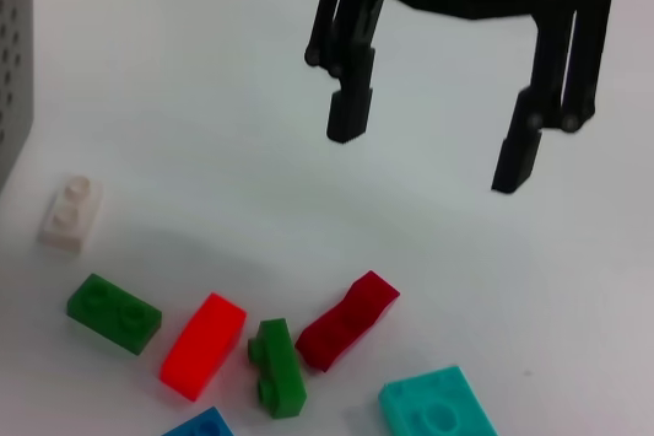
longest dimension the small green block at (129,322)
A. 1.7 centimetres
B. 0.9 centimetres
C. 6.0 centimetres
D. 3.2 centimetres
=> D. 3.2 centimetres
Tell me how far into the scene the red block at (339,328) sits, measured from the camera.
A. 27.8 centimetres
B. 16.0 centimetres
=> A. 27.8 centimetres
how wide would u say the red block at (339,328) is
=> 1.4 centimetres.
Verify: width of the small green block at (129,322) > 3 centimetres?
A. Yes
B. No
=> B. No
How much is the width of the white block at (71,214)?
=> 1.7 centimetres.
How long is the white block at (71,214) at its longest point?
A. 3.1 centimetres
B. 1.5 centimetres
C. 0.7 centimetres
D. 6.5 centimetres
=> A. 3.1 centimetres
In this picture, how far from the camera is the white block at (71,214)?
A. 29.2 centimetres
B. 60.2 centimetres
C. 124.3 centimetres
D. 256.6 centimetres
=> A. 29.2 centimetres
What is the distance between the camera and the small green block at (129,322)?
A. 26.3 centimetres
B. 40.9 centimetres
=> A. 26.3 centimetres
